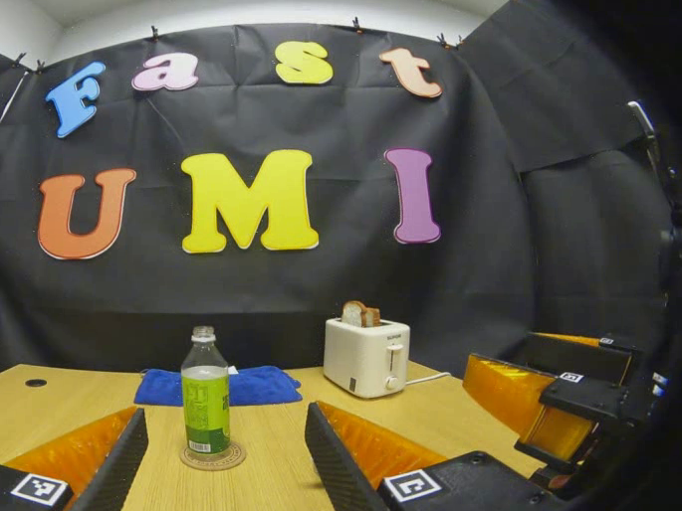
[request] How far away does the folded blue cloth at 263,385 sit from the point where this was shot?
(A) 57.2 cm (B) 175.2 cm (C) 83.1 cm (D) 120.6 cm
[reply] (A)
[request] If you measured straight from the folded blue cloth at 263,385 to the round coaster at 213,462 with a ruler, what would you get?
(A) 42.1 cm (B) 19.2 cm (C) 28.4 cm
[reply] (C)
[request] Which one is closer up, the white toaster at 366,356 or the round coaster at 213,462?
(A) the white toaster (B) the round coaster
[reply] (B)
